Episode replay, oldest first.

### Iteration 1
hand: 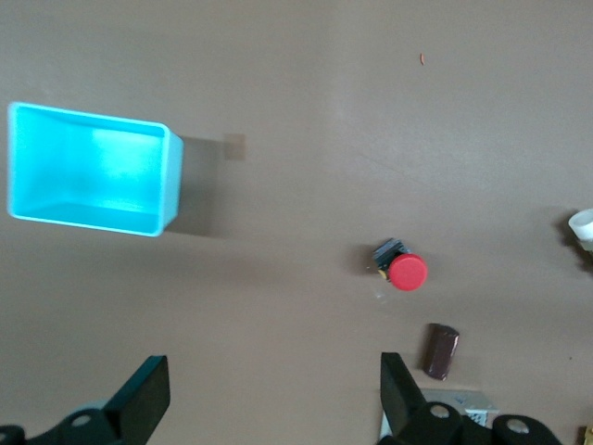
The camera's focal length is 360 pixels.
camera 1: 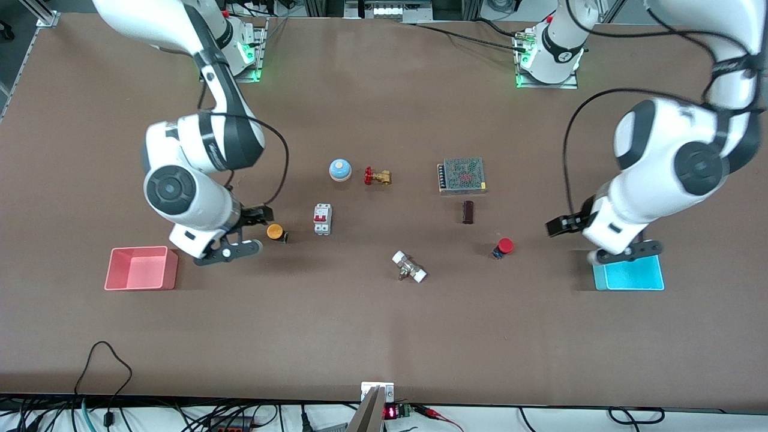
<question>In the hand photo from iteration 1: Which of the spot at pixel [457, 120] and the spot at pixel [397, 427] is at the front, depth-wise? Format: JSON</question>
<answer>{"value": "spot at pixel [397, 427]"}</answer>
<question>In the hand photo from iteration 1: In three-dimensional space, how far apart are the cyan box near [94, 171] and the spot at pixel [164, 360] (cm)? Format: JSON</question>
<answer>{"value_cm": 33.3}</answer>

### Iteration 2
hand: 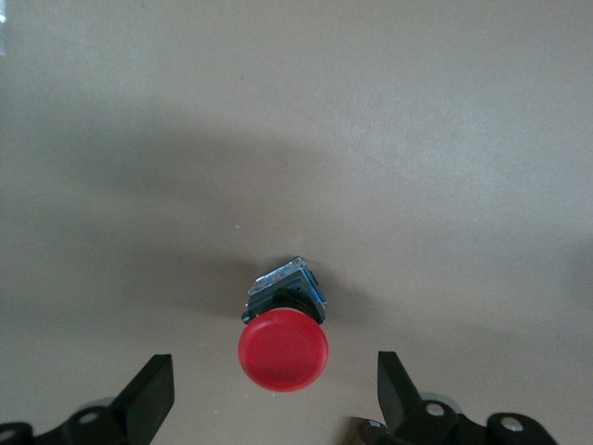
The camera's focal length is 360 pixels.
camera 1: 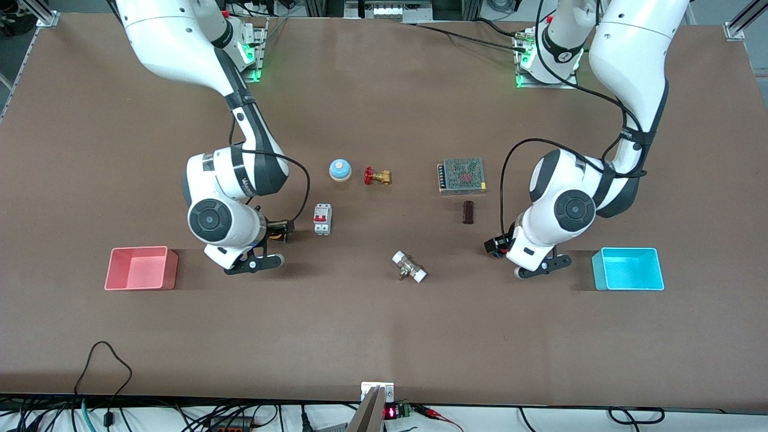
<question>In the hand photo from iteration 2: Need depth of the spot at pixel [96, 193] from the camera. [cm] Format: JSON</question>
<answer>{"value_cm": 21.1}</answer>
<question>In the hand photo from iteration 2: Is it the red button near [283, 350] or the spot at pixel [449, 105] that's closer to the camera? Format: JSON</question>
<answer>{"value": "red button near [283, 350]"}</answer>
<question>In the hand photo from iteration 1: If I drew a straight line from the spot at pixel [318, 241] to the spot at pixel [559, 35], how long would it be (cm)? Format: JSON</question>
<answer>{"value_cm": 34.9}</answer>
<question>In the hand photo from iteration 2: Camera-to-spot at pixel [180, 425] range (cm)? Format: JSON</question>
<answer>{"value_cm": 24.8}</answer>
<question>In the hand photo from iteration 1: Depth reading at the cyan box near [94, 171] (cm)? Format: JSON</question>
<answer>{"value_cm": 40.4}</answer>
